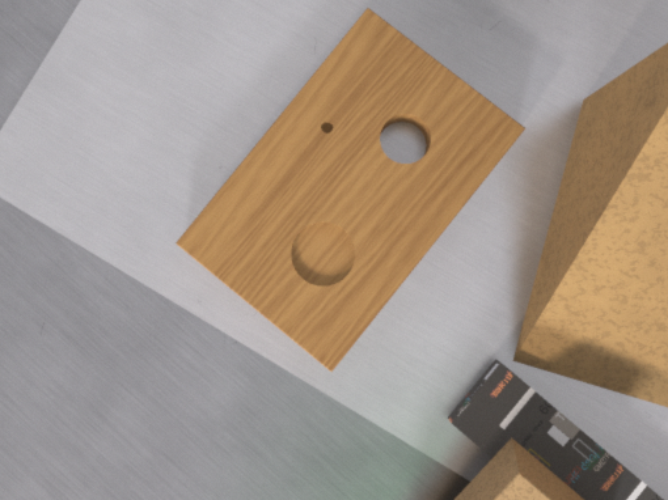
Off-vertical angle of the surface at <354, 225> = 89°
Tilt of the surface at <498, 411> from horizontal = 0°
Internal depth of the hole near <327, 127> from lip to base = 0.004 meters
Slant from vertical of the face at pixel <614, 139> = 0°
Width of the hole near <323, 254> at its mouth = 0.031 meters
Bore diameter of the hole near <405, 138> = 0.025 meters
